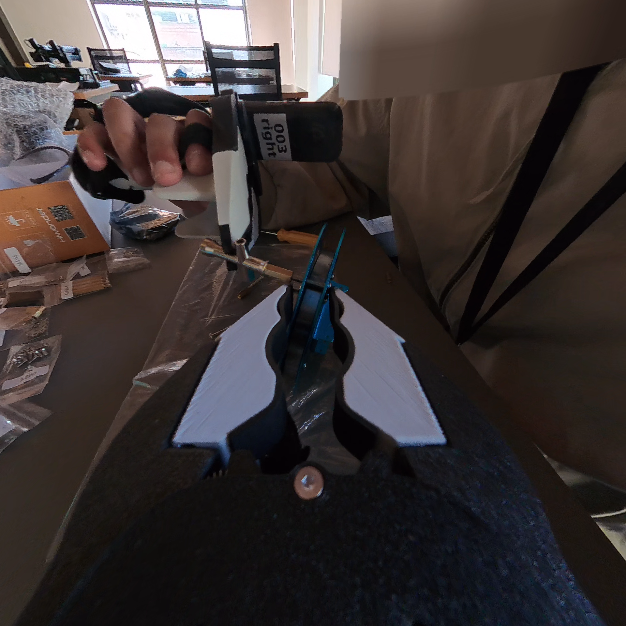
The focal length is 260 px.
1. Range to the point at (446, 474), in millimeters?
57 millimeters
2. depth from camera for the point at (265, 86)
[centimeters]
176.0 centimeters
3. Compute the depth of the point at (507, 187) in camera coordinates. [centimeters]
21.8 centimeters
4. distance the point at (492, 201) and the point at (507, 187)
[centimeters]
1.5 centimeters
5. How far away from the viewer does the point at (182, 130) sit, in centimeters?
18.0 centimeters
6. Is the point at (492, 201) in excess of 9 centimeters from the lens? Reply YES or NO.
YES
